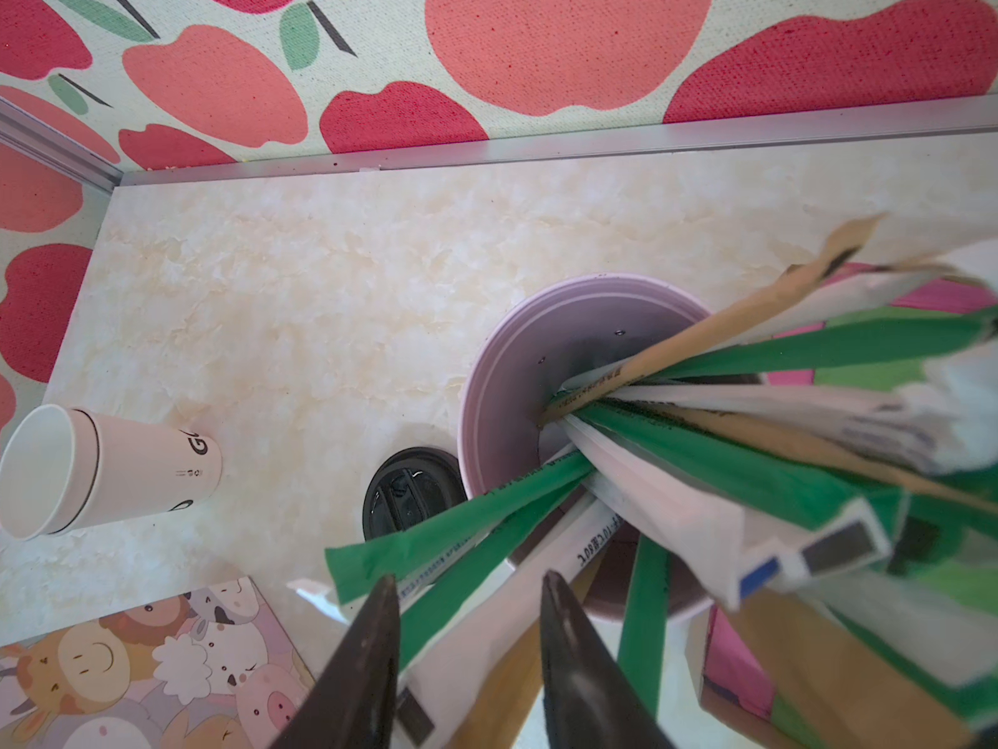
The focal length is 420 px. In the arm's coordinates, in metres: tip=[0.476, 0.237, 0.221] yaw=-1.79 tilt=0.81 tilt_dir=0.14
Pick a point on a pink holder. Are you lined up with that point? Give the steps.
Pink holder: at (511, 363)
Going straight down, the gripper lands at: (491, 583)
Error right in the picture ≈ -0.004 m
Error up in the picture ≈ 0.071 m
Picture right, in the arm's axes = (cos(yaw), sin(yaw)) = (cos(-1.79), sin(-1.79)) = (-0.217, -0.976)
Picture up, in the arm's axes = (-sin(yaw), cos(yaw)) = (0.976, -0.217)
Move = error right × picture right + error up × picture up = -0.004 × (-0.217, -0.976) + 0.071 × (0.976, -0.217) = (0.070, -0.012) m
New position = tip + move = (0.476, 0.237) + (0.070, -0.012) = (0.546, 0.225) m
Distance to move = √(0.070² + (-0.012)²) = 0.071 m
Lined up (within 0.02 m)? 0.071 ≥ 0.02, so no
